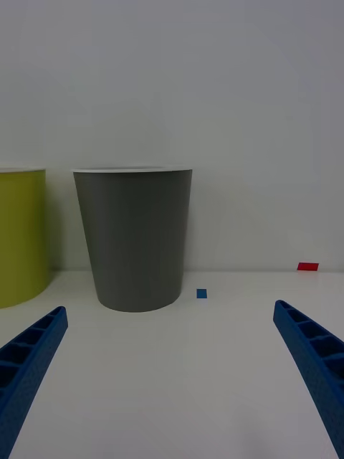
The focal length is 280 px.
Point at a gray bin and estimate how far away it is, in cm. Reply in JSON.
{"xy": [134, 240], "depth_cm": 41.5}
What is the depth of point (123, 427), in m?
0.262
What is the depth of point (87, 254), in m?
0.626
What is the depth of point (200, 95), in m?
0.522
